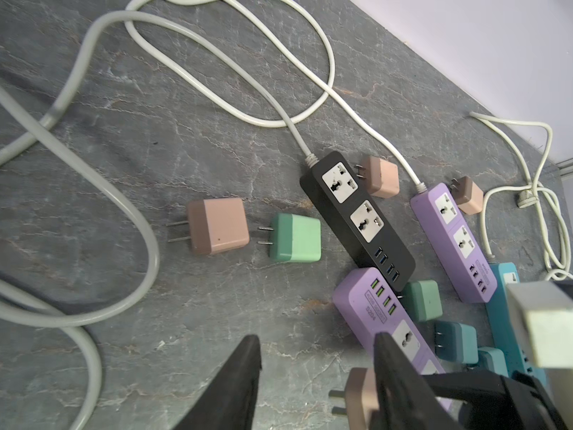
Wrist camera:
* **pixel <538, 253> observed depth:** 428 mm.
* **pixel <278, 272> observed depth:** 243 mm.
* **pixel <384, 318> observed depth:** 236 mm.
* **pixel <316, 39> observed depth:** 344 mm.
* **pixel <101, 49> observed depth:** 239 mm.
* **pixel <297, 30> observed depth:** 333 mm.
